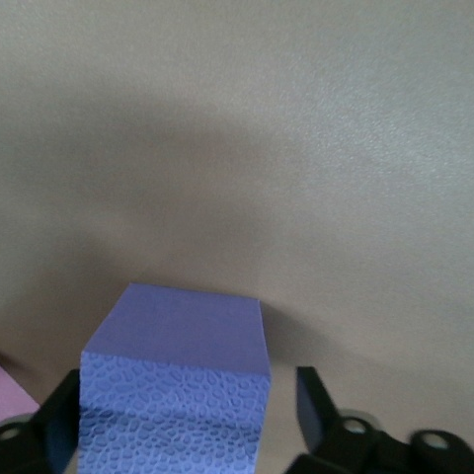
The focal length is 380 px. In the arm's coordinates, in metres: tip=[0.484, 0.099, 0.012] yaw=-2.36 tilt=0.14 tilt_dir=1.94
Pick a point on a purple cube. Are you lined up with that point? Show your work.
Purple cube: at (178, 381)
Where the gripper would land: (193, 377)
Error right in the picture ≈ -0.001 m
Error up in the picture ≈ 0.023 m
Picture right, in the arm's axes = (cos(yaw), sin(yaw)) = (cos(-2.36), sin(-2.36)) = (-0.710, -0.704)
Picture up, in the arm's axes = (-sin(yaw), cos(yaw)) = (0.704, -0.710)
Move = error right * picture right + error up * picture up = -0.001 * (-0.710, -0.704) + 0.023 * (0.704, -0.710) = (0.017, -0.016) m
Goal = tip + move = (0.484, 0.099) + (0.017, -0.016) = (0.501, 0.083) m
Distance to move = sqrt(0.017^2 + (-0.016)^2) = 0.023 m
Lined up (within 0.02 m)? 0.023 >= 0.02, so no
